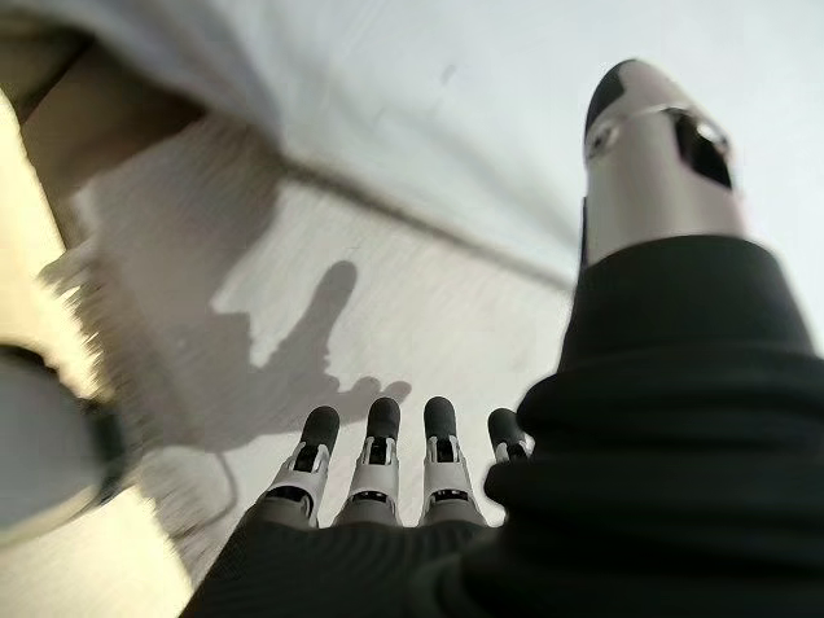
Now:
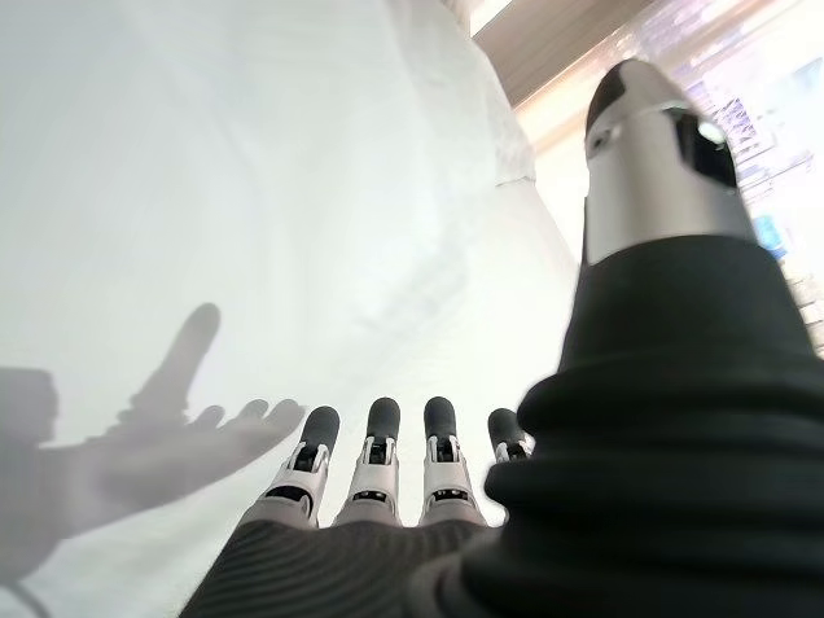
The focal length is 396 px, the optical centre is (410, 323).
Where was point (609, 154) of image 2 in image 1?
on the gripper
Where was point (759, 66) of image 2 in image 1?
out of view
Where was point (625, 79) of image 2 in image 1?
on the gripper
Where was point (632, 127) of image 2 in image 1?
on the gripper
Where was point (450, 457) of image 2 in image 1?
on the gripper
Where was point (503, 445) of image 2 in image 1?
on the gripper
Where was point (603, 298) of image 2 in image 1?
on the gripper
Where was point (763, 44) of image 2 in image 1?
out of view
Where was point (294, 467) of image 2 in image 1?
on the gripper
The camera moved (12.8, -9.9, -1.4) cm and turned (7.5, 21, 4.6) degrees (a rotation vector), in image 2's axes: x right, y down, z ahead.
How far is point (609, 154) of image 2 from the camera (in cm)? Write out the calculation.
In image 1: it moves with the camera, so can't triangulate
Depth by eye ≈ 6.8 cm
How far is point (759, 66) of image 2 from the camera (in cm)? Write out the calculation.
In image 1: out of view, so can't triangulate
Depth by eye ≈ 149.1 cm
